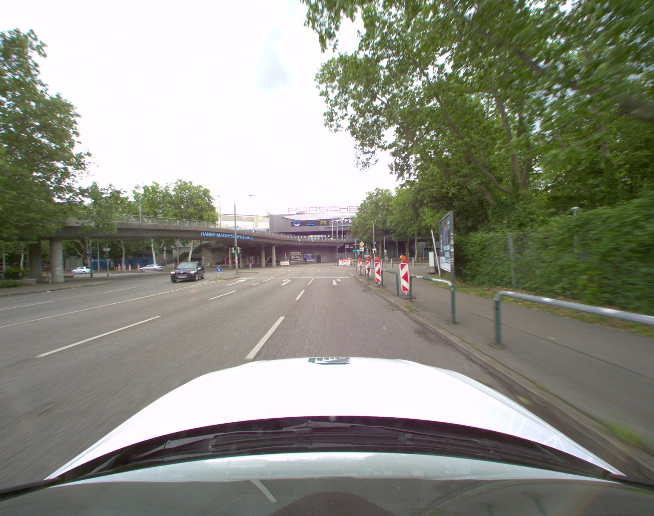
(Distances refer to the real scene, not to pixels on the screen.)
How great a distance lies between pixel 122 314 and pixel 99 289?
42.1 ft

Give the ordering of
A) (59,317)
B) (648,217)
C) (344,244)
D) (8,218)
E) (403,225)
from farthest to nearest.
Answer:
1. (344,244)
2. (403,225)
3. (8,218)
4. (59,317)
5. (648,217)

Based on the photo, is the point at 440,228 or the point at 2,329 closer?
the point at 2,329

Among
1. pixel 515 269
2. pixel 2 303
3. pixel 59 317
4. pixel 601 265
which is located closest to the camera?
pixel 601 265

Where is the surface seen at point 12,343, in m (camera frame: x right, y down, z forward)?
(-6.01, 1.62, 4.89)

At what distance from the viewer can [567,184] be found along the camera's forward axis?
83.2ft

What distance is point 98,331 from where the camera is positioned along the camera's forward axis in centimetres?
559

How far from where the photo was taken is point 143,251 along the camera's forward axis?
7288cm

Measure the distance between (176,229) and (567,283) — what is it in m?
37.5

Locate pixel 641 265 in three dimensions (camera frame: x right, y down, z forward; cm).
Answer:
(624, 14, 515)

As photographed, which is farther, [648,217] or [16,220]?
[16,220]

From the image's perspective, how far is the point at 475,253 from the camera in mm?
11353

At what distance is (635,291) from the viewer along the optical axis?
16.9ft

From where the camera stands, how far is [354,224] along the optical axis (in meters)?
68.7

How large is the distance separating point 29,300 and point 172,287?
5888mm

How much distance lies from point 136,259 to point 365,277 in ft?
257

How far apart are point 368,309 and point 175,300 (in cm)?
764

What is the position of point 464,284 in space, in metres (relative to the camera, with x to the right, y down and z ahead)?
(6.32, 1.21, 11.86)

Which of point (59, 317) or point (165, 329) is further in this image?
point (59, 317)

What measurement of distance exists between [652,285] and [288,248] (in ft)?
217

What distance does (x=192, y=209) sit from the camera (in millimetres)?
56087

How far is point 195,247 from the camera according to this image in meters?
73.1

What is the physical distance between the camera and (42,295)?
14636 millimetres
